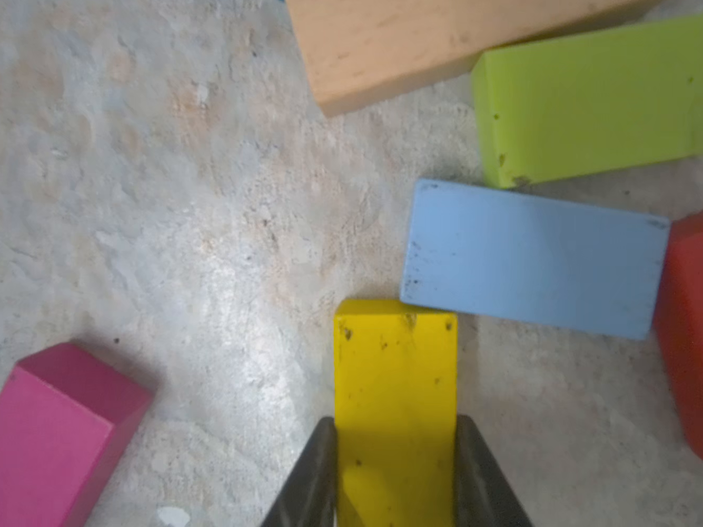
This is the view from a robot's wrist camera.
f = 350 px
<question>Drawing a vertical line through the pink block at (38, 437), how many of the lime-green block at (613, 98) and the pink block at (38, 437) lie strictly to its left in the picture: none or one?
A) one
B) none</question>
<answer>B)</answer>
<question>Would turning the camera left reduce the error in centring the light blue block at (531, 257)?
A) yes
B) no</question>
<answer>B)</answer>
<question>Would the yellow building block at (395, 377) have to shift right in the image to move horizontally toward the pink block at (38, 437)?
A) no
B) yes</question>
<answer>A)</answer>
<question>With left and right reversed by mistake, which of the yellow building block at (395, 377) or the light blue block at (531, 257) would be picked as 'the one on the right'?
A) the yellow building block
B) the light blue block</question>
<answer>A)</answer>
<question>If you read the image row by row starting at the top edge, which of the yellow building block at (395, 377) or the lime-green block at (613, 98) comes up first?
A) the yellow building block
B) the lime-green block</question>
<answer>B)</answer>
